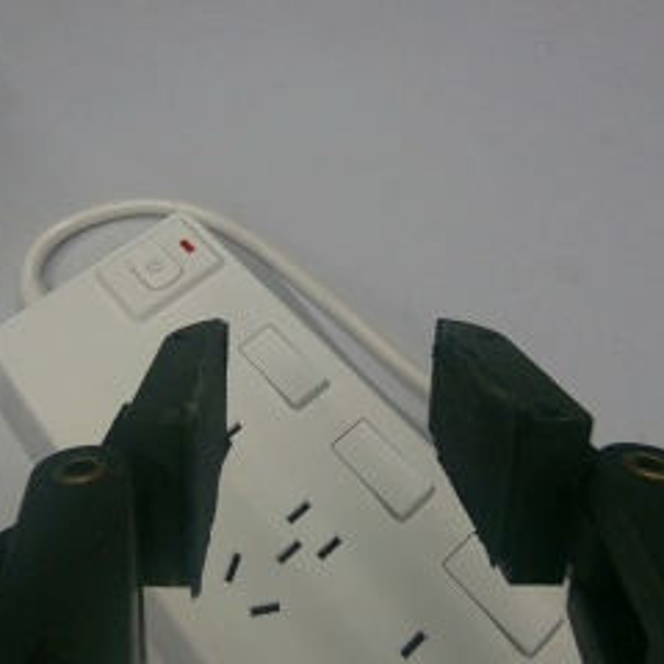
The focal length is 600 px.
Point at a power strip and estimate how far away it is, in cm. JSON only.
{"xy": [349, 576], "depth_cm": 15.7}
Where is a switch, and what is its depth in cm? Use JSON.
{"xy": [402, 491], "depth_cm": 16.7}
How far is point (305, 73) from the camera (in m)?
0.30
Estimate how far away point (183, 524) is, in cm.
7.3
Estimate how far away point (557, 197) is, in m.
0.25
